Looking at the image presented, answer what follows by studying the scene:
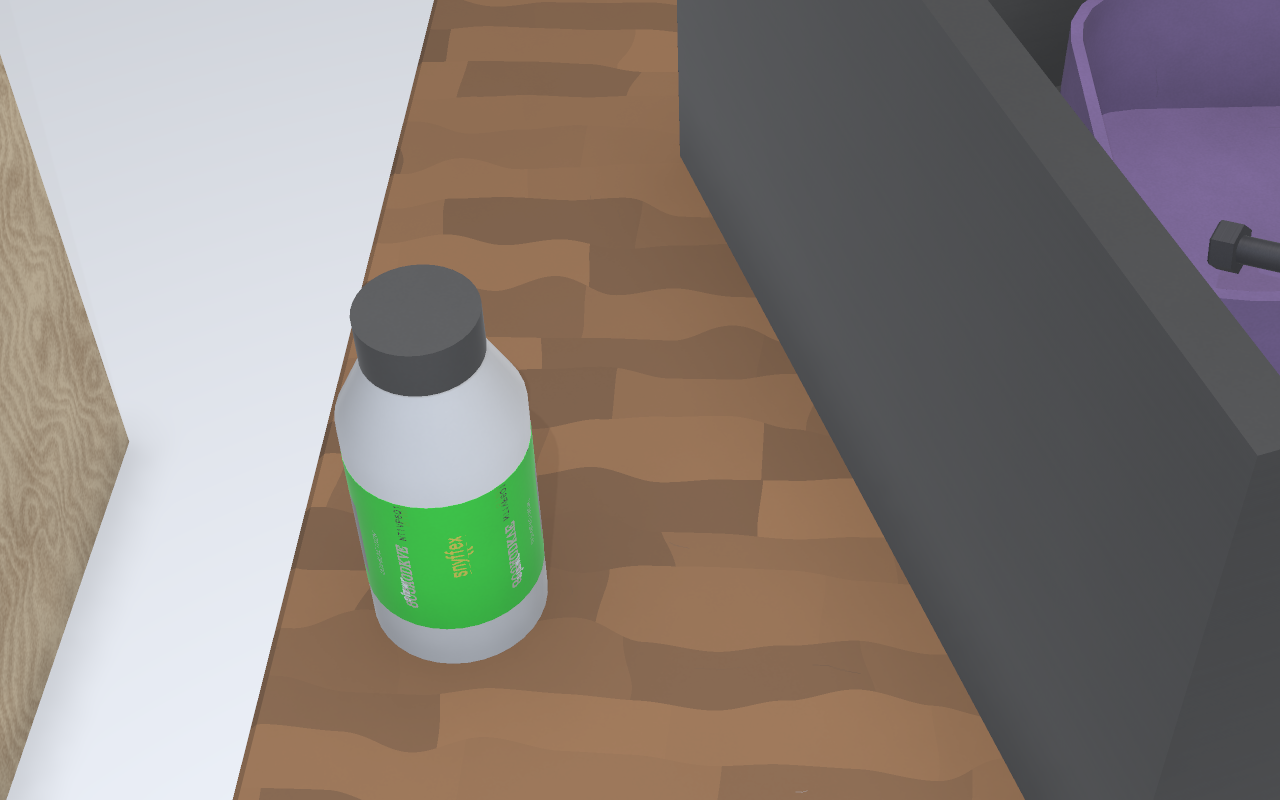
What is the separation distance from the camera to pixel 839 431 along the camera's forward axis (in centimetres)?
54.0

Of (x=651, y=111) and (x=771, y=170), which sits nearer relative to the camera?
(x=771, y=170)

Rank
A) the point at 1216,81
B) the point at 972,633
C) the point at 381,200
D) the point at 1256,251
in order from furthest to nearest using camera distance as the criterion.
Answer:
1. the point at 381,200
2. the point at 1216,81
3. the point at 1256,251
4. the point at 972,633

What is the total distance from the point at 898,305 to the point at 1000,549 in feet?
0.215

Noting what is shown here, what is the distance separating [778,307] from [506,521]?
0.445 ft

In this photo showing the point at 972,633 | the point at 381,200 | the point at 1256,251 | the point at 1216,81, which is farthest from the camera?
the point at 381,200

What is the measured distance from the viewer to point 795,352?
563 millimetres

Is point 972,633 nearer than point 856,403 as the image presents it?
Yes

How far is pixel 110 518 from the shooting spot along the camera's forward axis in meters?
1.334

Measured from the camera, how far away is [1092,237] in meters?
0.355

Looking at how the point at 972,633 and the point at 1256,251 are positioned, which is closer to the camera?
the point at 972,633

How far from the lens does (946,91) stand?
0.404 meters

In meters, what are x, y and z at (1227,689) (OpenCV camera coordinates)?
(0.112, 0.055, 0.369)

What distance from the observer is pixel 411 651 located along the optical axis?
50.1 cm

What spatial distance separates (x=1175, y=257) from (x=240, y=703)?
969mm

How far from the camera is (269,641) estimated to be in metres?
1.258

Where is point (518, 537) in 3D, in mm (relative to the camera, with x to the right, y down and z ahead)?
(-30, 34, 478)

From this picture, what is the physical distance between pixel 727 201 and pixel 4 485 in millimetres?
710

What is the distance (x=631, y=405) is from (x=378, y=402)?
0.130 metres

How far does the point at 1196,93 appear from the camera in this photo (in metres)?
0.632

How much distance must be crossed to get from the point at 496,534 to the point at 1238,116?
309mm

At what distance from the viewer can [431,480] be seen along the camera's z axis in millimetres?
447

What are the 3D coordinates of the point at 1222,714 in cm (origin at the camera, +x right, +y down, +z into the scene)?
(11.3, 6.1, 37.6)
